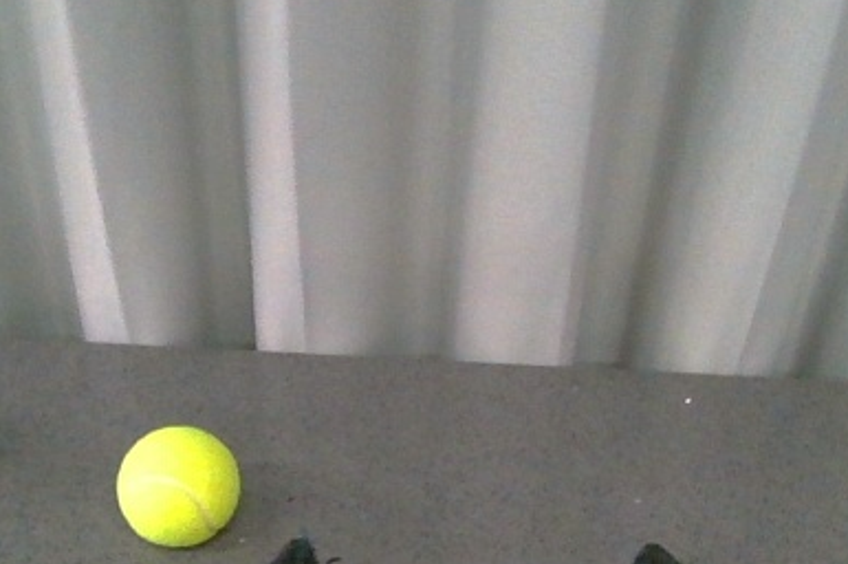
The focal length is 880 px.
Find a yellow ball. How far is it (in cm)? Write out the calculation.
Location: (177, 481)
Edge pixels: (117, 487), (238, 487)
Span in the image = 238 - 117 = 121 px
True span ≈ 6.6 cm
Distance from the camera = focal length × true span / span in the image = 880 × 6.6 / 121 = 48.0 cm
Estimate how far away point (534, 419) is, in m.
0.63
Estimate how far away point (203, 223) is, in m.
0.67
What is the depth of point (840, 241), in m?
0.66
